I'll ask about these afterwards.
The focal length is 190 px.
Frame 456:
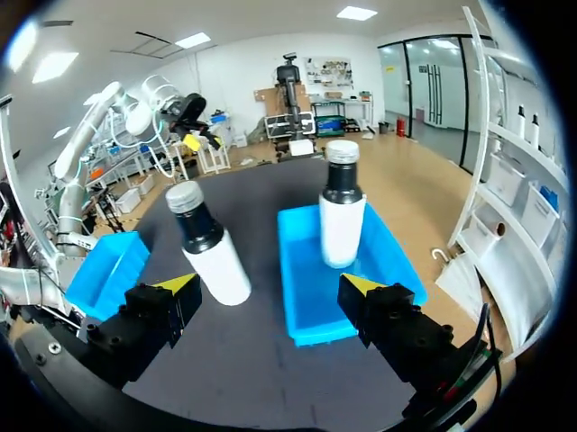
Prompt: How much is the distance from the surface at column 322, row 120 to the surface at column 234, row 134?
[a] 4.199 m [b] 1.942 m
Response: [b] 1.942 m

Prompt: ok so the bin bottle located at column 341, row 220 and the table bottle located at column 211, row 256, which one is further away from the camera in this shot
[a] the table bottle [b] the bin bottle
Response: [b] the bin bottle

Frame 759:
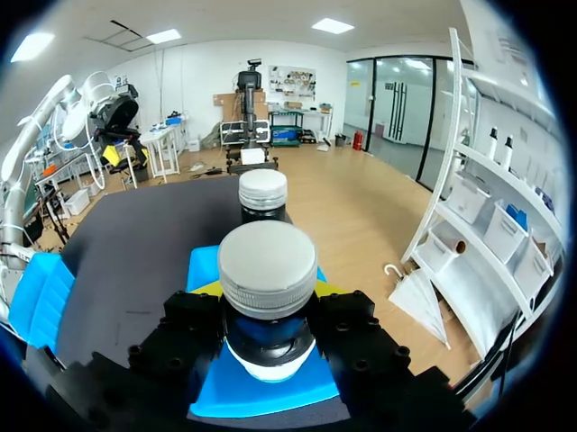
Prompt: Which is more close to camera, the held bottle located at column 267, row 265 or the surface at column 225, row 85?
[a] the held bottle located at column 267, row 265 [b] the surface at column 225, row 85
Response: [a] the held bottle located at column 267, row 265

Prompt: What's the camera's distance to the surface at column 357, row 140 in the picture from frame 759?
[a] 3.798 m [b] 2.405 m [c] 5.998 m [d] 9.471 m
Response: [a] 3.798 m

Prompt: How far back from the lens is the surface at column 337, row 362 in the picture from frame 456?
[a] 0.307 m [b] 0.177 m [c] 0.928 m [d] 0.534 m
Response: [b] 0.177 m

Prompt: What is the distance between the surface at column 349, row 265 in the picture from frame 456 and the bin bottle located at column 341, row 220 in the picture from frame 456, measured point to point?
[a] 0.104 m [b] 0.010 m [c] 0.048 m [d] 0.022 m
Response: [a] 0.104 m

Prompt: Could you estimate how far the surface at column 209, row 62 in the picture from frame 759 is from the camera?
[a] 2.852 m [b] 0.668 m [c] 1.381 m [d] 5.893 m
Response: [a] 2.852 m

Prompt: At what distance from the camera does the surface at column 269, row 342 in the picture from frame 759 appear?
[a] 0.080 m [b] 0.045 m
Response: [a] 0.080 m

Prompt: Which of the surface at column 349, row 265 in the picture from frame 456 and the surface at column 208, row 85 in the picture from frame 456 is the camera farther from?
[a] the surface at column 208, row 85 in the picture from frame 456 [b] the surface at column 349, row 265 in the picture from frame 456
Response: [a] the surface at column 208, row 85 in the picture from frame 456

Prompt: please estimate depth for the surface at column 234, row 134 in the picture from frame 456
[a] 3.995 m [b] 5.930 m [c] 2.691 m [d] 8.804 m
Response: [a] 3.995 m

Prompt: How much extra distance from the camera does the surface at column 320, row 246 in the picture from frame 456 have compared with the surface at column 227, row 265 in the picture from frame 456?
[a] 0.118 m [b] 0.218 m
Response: [a] 0.118 m

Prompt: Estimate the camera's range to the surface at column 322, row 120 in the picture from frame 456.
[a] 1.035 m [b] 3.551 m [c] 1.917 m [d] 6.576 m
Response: [b] 3.551 m

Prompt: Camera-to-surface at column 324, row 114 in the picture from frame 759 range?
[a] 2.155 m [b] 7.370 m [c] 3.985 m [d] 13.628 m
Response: [c] 3.985 m

